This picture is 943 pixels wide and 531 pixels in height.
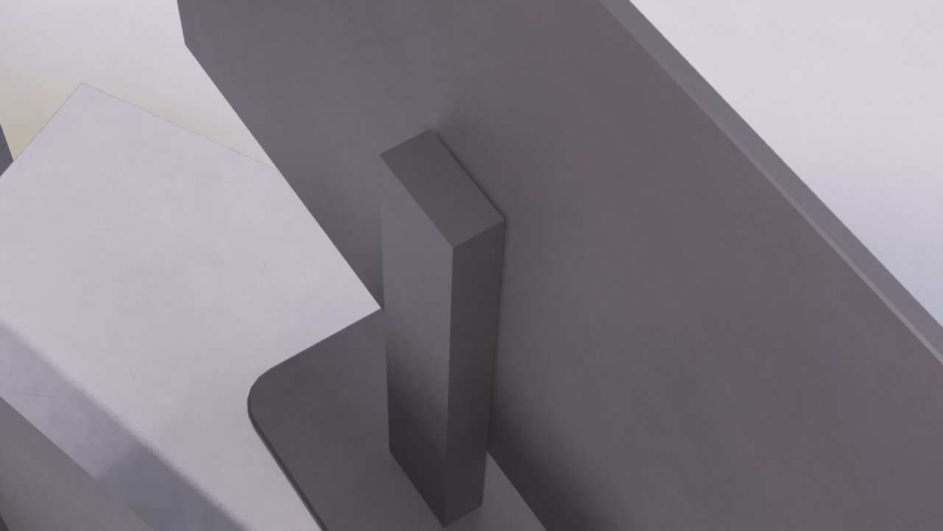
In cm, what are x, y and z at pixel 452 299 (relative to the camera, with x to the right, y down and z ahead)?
(-0.8, 1.4, 65.6)

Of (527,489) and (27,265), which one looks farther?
(27,265)

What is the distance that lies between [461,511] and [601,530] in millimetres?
149

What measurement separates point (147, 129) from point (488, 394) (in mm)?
364

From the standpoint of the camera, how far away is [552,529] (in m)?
0.774

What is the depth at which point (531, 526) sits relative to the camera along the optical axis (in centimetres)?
85.0

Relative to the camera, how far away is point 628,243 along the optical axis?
0.545 meters

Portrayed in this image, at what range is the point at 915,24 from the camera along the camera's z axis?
1888mm

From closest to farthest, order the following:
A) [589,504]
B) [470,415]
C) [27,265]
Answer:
[589,504], [470,415], [27,265]

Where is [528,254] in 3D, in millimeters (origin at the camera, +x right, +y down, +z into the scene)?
(23, -4, 631)

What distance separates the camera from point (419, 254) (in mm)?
663

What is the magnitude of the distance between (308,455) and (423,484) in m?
0.071

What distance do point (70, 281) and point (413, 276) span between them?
1.094ft

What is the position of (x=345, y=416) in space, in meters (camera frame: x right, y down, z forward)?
(-0.071, 0.085, 0.884)

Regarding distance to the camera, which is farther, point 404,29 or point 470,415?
point 470,415

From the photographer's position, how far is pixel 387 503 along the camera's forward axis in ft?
2.807

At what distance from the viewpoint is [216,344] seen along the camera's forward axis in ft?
3.015

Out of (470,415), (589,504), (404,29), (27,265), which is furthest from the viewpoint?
(27,265)

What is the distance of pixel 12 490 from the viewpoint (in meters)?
0.717

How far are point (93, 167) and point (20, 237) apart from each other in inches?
2.60

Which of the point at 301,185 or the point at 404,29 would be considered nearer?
the point at 404,29

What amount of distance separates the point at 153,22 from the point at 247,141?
0.214 m

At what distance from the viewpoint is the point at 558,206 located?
22.93 inches
